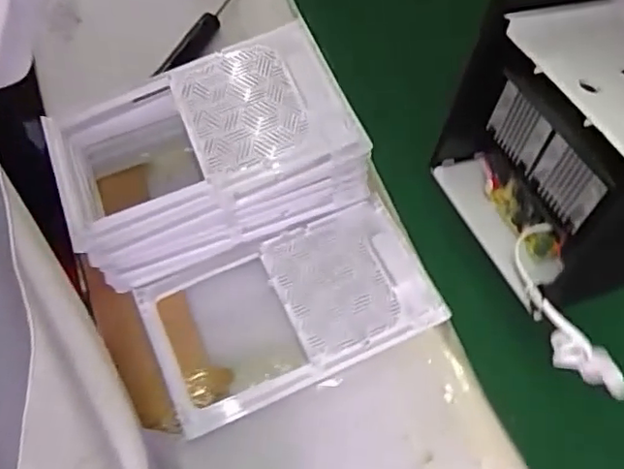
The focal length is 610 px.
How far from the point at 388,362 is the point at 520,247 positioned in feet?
0.79

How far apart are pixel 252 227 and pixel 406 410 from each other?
0.961ft

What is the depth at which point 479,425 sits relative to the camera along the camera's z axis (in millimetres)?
718

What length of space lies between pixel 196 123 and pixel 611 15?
1.478 feet

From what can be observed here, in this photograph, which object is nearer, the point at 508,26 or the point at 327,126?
the point at 508,26

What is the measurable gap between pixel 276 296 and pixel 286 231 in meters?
0.09

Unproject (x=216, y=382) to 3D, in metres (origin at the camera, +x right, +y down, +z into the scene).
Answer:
(-0.117, 0.181, 0.749)

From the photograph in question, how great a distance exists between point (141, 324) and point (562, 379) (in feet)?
2.17

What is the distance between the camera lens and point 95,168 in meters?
0.83

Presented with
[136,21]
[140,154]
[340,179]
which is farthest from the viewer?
[136,21]

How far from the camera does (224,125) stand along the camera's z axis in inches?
28.84

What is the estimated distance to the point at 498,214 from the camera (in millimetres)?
638

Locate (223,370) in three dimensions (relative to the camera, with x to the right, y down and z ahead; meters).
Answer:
(-0.109, 0.168, 0.756)

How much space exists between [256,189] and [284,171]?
0.04m

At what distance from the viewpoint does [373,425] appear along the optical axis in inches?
28.18

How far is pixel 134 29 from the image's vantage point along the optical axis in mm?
1086

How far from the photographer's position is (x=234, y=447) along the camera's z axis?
72.1cm

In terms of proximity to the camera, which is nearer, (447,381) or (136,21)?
(447,381)

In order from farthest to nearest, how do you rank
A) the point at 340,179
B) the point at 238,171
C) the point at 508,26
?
the point at 340,179, the point at 238,171, the point at 508,26

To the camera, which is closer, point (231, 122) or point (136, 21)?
point (231, 122)

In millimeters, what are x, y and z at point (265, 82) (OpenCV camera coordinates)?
(-58, -186, 752)

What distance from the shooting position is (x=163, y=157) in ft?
2.85

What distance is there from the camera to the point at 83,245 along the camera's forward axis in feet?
2.28
